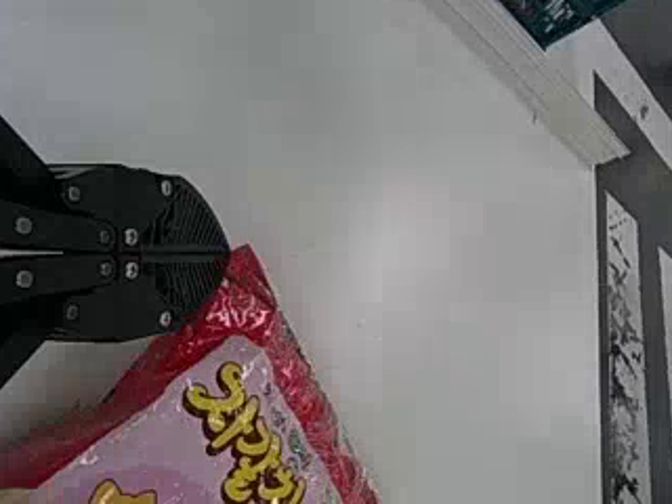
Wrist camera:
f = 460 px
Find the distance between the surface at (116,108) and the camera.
22.8 cm
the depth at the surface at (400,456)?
28.2 cm
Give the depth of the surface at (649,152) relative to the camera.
304.7 cm
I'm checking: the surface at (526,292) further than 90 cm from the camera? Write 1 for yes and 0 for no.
0
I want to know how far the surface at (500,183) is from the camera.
41.7 cm
